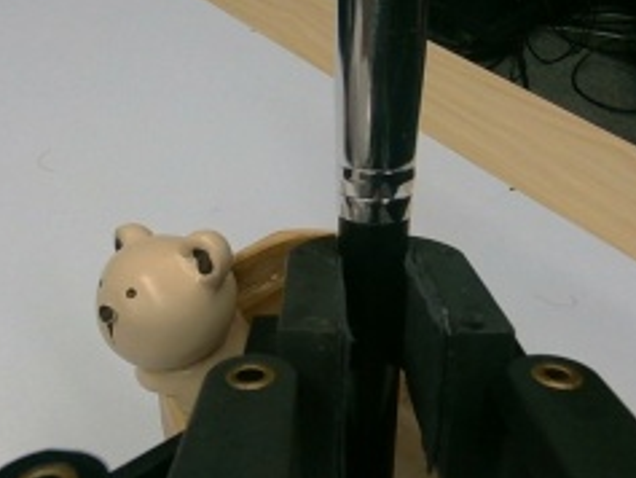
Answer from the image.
How much distance separates the camera from point (44,243)? No need to be exact.
About 25 centimeters.
Note to self: check how much farther point (253,294) is from the camera than the brush at (377,68). No need to be exact.
The gap is 6 centimeters.
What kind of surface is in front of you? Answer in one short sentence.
It is a smooth, pale tabletop with a light wood strip along one side.
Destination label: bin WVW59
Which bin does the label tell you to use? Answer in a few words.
Bin WVW59
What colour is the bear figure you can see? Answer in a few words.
Cream or light beige.
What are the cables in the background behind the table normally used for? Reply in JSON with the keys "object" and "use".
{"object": "cables", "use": "carrying power or data between devices"}
